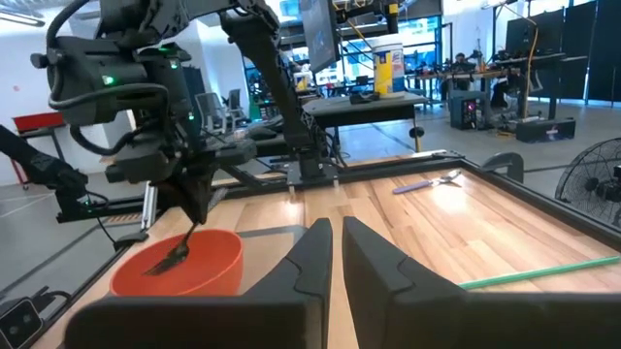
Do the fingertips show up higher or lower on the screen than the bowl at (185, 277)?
In the photo, the fingertips appear higher than the bowl at (185, 277).

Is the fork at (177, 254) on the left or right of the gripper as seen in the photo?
The side of the gripper that the fork at (177, 254) is on is the left.

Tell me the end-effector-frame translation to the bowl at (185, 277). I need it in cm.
Using the gripper's own axes, the move from the fingertips to the bowl at (185, 277) is 17.8 cm left, 22.1 cm down and 25.1 cm forward.

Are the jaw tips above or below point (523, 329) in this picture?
In the picture, the jaw tips are above point (523, 329).

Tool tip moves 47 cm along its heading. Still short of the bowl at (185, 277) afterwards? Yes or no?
No

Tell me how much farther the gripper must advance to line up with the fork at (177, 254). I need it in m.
Ignoring sideways offset, the fork at (177, 254) is ahead of the fingertips along the tool axis by 0.255 m.

